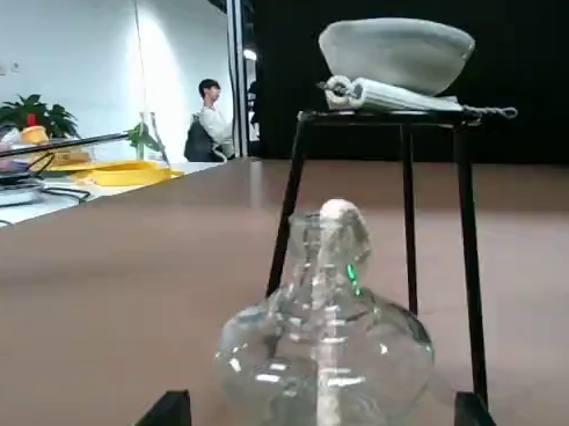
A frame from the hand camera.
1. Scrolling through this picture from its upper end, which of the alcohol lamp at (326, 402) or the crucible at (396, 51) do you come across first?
the crucible
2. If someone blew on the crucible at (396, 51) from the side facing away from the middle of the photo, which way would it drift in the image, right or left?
left
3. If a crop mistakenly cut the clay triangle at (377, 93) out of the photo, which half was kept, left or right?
left
